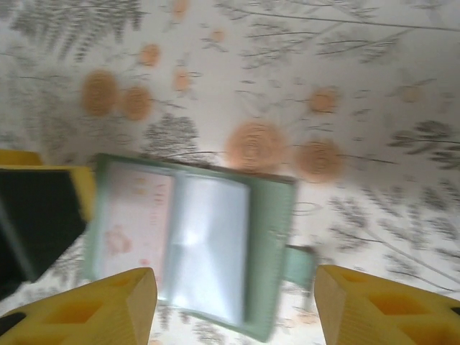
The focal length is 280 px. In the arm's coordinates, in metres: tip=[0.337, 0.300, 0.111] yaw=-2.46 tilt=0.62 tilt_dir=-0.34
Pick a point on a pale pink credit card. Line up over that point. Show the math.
Pale pink credit card: at (139, 197)
Where the gripper would land: (285, 237)
Error right in the picture ≈ -0.113 m
Error up in the picture ≈ 0.027 m
Picture right, in the arm's axes = (cos(yaw), sin(yaw)) = (cos(-2.46), sin(-2.46)) = (-0.777, -0.630)
Picture up, in the arm's axes = (-sin(yaw), cos(yaw)) = (0.630, -0.777)
Move = error right × picture right + error up × picture up = -0.113 × (-0.777, -0.630) + 0.027 × (0.630, -0.777) = (0.105, 0.050) m
Goal = tip + move = (0.337, 0.300) + (0.105, 0.050) = (0.442, 0.350) m
Distance to move = √(0.105² + 0.050²) = 0.116 m
Lined up to begin with (within 0.02 m)? 0.116 ≥ 0.02, so no
